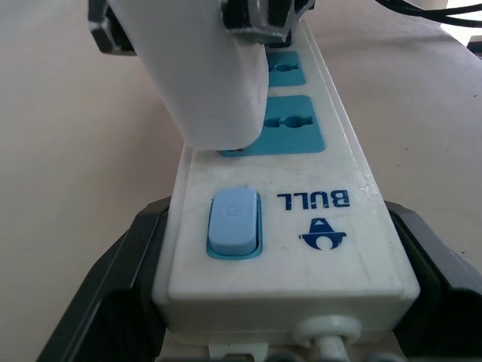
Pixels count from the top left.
Estimate, in the real 3D scene, the distance from the pale blue switch at <233, 222> to the blue sockets at <292, 128>.
Options: 8.4 cm | 4.0 cm
4.0 cm

how wide would u say the pale blue switch at <233, 222> is
Options: 4.4 cm | 1.1 cm | 2.2 cm | 8.9 cm
1.1 cm

In terms of depth, which comes first from the camera: the blue sockets at <292, 128> or the pale blue switch at <233, 222>?
Options: the pale blue switch | the blue sockets
the pale blue switch

At what distance from the camera does the charger at <203, 83> appear?
Options: 39.8 cm | 11.3 cm | 6.1 cm | 21.3 cm
6.1 cm

Please estimate the real-world length of the pale blue switch at <233, 222>, taking its longest visible dimension.
Options: 3.4 cm | 1.7 cm
1.7 cm

